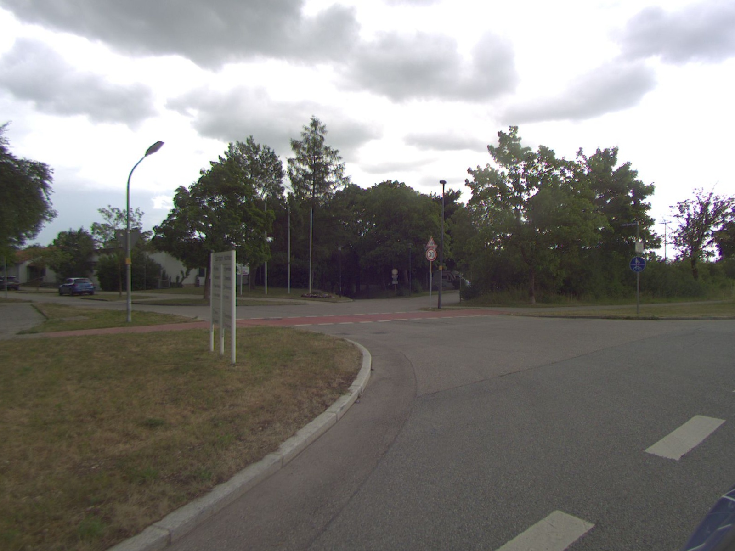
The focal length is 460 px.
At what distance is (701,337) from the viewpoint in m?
10.4

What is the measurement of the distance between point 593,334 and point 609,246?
23.1 meters

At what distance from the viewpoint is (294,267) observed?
3908 centimetres

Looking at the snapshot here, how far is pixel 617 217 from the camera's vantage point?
100.0 feet

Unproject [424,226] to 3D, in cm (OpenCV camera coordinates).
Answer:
(577, -484, 4643)

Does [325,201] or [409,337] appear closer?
[409,337]

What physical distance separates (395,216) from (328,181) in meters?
10.6

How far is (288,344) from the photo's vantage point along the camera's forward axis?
9.17 meters

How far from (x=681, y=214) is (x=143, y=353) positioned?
4143 cm

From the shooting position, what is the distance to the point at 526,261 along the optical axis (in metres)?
27.8

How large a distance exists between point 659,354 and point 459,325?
241 inches

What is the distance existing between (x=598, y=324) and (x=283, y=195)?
101 feet

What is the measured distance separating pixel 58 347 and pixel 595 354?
394 inches

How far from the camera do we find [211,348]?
8480 mm

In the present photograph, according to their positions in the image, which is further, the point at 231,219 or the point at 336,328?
the point at 231,219

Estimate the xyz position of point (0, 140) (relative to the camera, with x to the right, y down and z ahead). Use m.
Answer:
(-12.97, -4.58, 16.16)

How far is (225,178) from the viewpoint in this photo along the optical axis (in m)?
27.4

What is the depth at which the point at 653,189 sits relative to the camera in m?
30.7

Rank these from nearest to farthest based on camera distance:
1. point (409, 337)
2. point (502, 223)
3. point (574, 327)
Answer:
point (409, 337)
point (574, 327)
point (502, 223)

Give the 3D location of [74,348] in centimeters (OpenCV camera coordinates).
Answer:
(-553, 133, 867)

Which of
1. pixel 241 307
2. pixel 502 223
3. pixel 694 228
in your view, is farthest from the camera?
pixel 694 228

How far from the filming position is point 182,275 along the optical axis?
4781cm

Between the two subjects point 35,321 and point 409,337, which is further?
point 35,321
